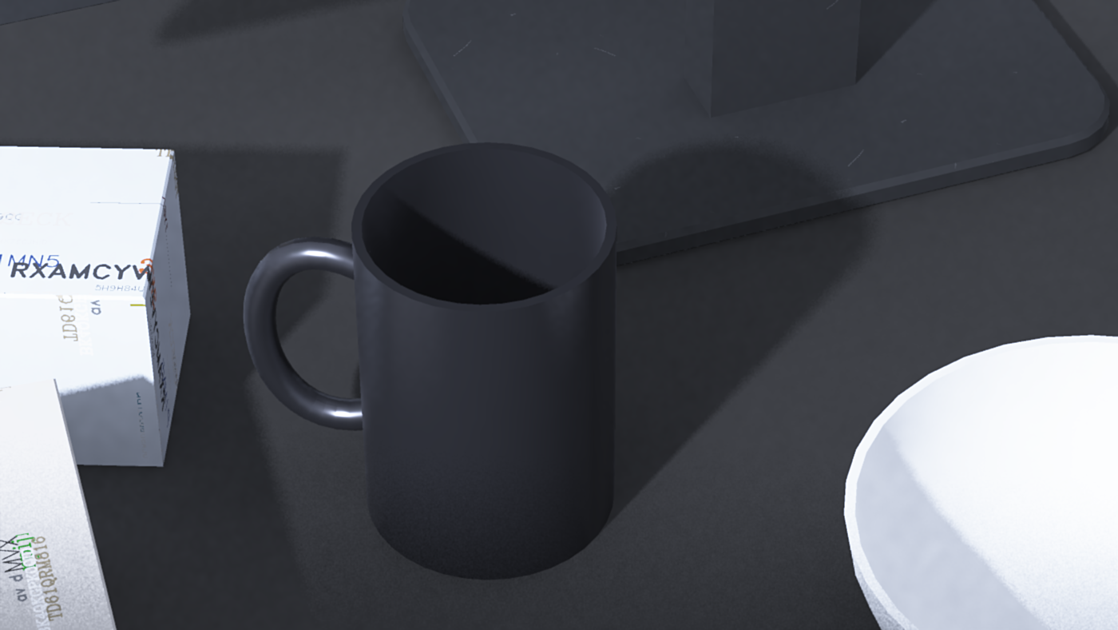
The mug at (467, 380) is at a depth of 0.987 m.
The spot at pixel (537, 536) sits 1.032 m from the camera.
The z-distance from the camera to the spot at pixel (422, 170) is 1.024 m.
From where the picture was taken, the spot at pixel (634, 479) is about 1.073 m away.
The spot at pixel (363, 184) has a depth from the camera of 1.184 m.
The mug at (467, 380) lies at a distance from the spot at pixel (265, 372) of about 0.088 m.
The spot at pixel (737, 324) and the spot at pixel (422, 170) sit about 0.151 m from each other.
